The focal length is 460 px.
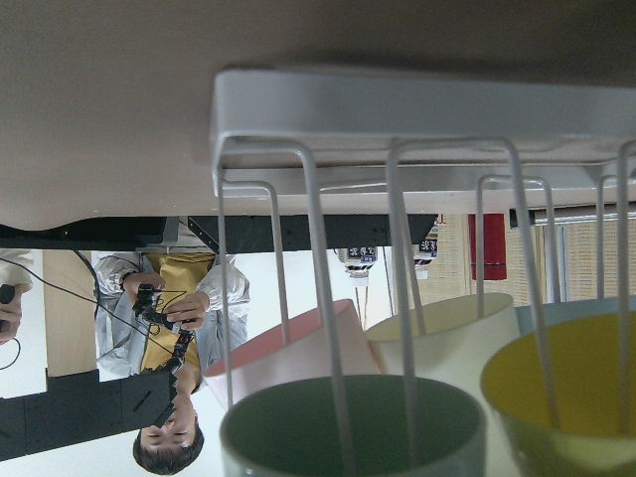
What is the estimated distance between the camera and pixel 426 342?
19.6 cm

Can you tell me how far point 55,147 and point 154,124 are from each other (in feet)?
0.17

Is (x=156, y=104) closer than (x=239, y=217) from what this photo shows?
Yes

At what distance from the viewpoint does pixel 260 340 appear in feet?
0.78

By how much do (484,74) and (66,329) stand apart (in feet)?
3.55

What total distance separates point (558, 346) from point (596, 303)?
0.265 feet

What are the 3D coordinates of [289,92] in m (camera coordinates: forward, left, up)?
(0.106, 0.007, 0.034)

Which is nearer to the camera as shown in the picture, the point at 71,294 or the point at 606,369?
the point at 606,369

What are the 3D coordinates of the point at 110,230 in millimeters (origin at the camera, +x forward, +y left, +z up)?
(527, 237, 13)

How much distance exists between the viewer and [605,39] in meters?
0.10

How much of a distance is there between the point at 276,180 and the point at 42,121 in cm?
11.6

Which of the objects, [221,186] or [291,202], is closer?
[221,186]

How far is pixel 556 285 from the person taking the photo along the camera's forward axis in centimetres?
24.5

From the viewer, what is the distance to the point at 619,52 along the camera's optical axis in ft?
0.34

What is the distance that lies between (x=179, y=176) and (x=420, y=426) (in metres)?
0.17

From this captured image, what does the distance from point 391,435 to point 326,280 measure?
6.9 centimetres

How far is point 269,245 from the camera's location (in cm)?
59.8

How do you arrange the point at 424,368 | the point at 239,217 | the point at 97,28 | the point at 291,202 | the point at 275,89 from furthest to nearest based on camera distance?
the point at 239,217, the point at 291,202, the point at 424,368, the point at 275,89, the point at 97,28

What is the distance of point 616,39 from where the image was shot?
98 millimetres

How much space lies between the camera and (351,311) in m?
0.21

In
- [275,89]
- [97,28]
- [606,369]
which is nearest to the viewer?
[97,28]

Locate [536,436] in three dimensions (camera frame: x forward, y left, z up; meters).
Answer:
(0.123, -0.058, -0.052)

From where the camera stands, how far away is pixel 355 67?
4.25 inches
